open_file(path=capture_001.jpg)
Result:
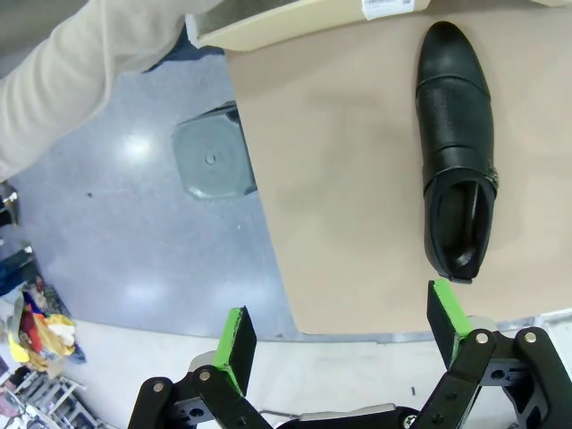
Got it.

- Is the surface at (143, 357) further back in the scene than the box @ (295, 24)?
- yes
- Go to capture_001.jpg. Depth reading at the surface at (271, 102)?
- approximately 38 centimeters
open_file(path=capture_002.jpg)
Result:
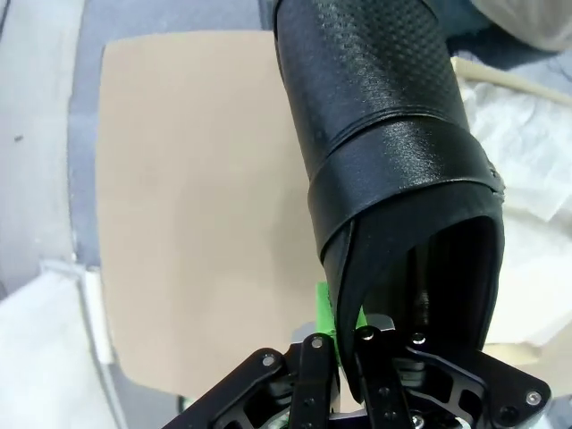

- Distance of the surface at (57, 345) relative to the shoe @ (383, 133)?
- approximately 189 centimeters
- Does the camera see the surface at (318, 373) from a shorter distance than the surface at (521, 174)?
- yes
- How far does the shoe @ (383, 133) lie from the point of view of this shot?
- approximately 9 centimeters
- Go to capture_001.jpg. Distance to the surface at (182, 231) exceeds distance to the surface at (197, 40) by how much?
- approximately 142 centimeters
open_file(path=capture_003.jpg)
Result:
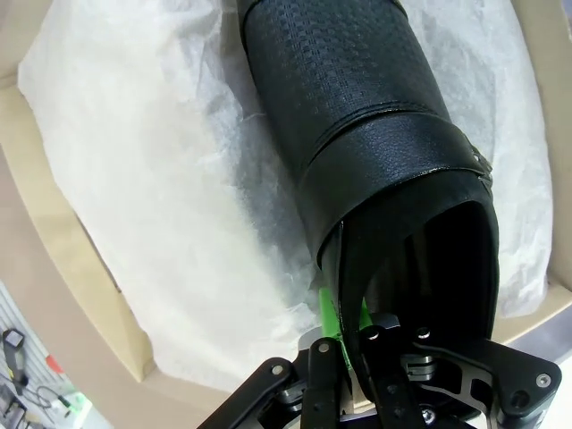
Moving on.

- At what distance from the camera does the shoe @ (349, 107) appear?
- approximately 10 centimeters
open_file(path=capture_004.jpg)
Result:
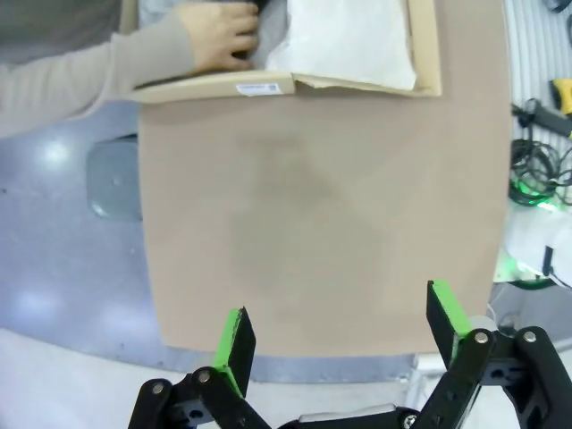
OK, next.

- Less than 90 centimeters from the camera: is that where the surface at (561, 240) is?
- yes
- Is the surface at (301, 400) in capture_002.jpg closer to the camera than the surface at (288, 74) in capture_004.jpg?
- yes
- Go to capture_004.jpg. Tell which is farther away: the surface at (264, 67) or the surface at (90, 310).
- the surface at (90, 310)
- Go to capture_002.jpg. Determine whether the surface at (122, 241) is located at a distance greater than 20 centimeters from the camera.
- yes
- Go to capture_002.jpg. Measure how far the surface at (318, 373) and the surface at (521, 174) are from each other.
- approximately 33 centimeters
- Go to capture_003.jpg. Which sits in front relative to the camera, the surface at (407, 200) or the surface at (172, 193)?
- the surface at (407, 200)
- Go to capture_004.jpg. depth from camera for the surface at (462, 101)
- approximately 43 centimeters
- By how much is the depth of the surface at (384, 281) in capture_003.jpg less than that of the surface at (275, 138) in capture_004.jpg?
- 32 centimeters
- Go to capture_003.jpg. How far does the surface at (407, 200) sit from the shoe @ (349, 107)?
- approximately 3 centimeters
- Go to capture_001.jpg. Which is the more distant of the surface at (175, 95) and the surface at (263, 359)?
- the surface at (263, 359)
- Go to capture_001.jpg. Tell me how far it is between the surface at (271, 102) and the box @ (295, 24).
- approximately 11 centimeters
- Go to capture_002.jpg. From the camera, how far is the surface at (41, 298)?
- approximately 127 centimeters
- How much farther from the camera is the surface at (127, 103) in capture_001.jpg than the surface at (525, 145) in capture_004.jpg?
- 92 centimeters
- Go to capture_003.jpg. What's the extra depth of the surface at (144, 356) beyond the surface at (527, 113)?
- approximately 17 centimeters
